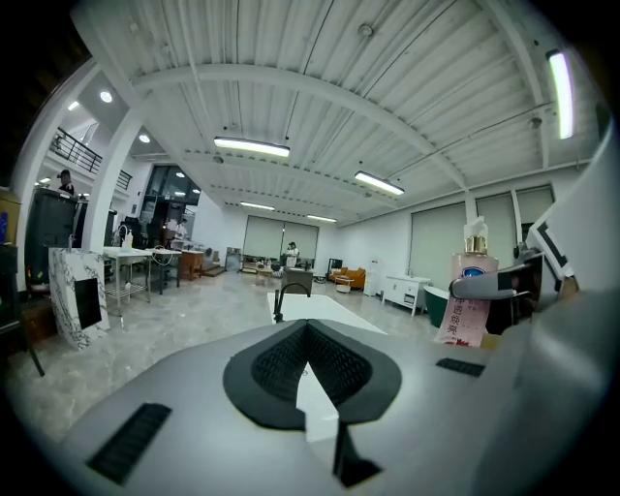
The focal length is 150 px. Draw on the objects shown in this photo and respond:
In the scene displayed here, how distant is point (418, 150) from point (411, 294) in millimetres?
2958

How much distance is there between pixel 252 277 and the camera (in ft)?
17.771

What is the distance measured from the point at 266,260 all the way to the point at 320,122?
4.721 m

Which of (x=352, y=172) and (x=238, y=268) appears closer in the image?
(x=352, y=172)

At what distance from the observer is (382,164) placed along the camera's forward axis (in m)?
2.432

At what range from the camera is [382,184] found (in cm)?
257.6

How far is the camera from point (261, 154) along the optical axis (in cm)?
259.0

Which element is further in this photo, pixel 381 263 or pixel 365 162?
pixel 381 263

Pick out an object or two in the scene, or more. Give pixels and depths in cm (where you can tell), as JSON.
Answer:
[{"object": "bathtub", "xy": [325, 309], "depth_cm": 133.0}, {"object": "bottle", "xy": [466, 319]}]

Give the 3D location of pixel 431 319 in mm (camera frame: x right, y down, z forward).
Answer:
(2498, 1390, 2281)

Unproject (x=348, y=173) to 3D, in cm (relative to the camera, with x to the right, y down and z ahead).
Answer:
(90.6, -172.3, 300.8)

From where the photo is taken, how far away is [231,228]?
17.222 ft

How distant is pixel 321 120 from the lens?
1.696 meters

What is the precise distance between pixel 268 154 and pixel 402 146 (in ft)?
8.050

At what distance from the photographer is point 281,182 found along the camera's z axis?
385.3 centimetres

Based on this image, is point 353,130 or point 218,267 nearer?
point 353,130

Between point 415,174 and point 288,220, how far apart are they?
4440mm

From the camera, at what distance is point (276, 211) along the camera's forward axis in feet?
17.911
